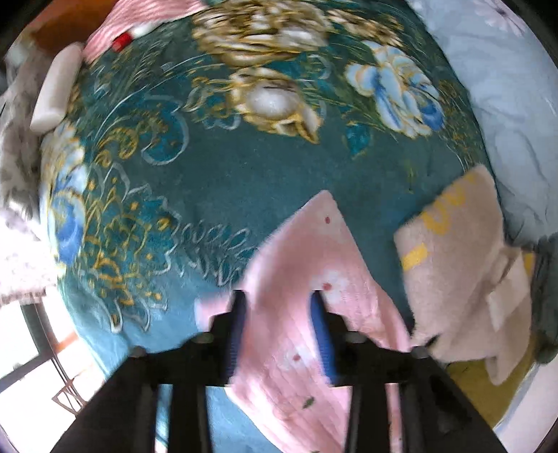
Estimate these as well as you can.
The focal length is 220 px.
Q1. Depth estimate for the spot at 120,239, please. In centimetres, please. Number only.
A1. 19.8

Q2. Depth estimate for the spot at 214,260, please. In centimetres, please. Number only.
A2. 21.3

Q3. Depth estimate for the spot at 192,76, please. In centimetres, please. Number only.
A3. 22.0

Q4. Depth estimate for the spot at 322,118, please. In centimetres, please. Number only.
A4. 24.3

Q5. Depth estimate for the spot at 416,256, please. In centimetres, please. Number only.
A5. 21.1

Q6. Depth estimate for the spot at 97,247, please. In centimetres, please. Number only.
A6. 19.1

